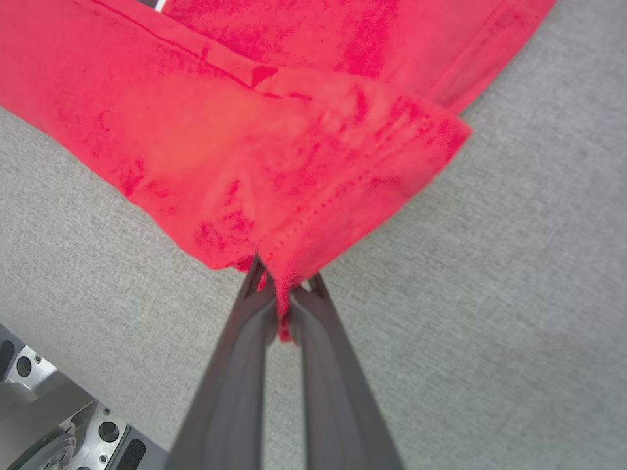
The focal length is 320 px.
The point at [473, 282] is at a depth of 139 millimeters.
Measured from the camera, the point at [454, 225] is 138 millimeters away.
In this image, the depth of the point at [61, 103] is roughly 141 millimeters.
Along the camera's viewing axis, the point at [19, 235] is 156 millimeters out.
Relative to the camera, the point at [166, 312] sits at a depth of 150 millimeters.
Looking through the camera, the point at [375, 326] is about 143 millimeters away.
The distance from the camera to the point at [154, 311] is 151 millimeters.
